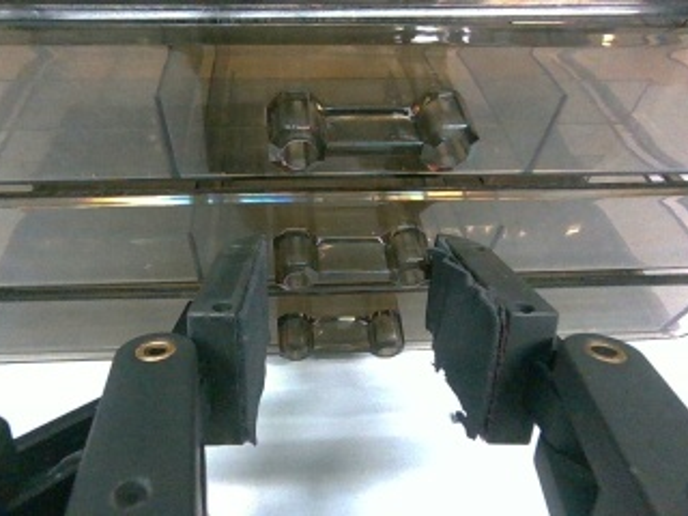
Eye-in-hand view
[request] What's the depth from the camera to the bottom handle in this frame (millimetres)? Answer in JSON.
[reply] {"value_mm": 118}
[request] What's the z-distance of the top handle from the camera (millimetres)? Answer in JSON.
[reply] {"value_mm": 70}
